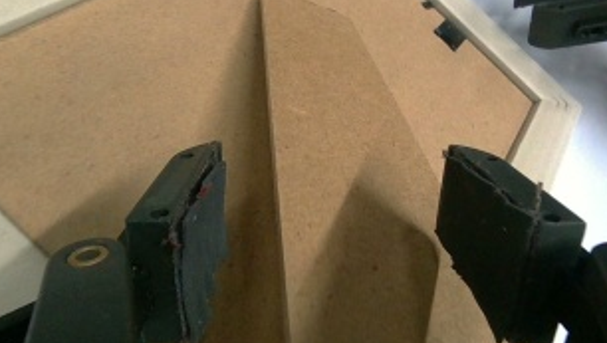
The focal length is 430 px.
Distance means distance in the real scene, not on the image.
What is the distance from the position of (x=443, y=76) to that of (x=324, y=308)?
6.26 inches

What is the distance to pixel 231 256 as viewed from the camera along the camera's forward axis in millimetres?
108

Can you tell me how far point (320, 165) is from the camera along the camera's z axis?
0.332 ft

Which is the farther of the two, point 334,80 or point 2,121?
point 334,80

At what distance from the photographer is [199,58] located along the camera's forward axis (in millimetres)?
146

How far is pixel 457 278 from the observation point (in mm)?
93

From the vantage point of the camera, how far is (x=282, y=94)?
0.118 meters

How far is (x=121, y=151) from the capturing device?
11.1 centimetres

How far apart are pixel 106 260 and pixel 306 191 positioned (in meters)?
0.044

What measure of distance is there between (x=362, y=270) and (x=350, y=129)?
45 mm

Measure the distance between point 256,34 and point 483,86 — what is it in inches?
4.72

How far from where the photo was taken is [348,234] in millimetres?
90

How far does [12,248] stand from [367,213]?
0.077 metres

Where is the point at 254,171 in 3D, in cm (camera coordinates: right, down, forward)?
(-1.5, 0.0, 12.8)

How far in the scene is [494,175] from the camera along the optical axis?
0.079 m

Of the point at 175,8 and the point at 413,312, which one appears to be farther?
the point at 175,8

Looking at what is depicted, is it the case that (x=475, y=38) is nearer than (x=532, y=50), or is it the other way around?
(x=475, y=38)

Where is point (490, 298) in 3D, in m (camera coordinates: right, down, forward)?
(0.033, 0.023, 0.078)

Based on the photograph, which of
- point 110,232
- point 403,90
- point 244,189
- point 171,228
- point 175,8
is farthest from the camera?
point 403,90

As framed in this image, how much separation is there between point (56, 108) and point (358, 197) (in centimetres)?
7.9

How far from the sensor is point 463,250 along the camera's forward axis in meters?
0.086

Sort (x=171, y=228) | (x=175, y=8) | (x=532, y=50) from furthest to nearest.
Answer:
1. (x=532, y=50)
2. (x=175, y=8)
3. (x=171, y=228)

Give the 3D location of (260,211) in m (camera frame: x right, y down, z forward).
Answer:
(-0.012, 0.011, 0.121)
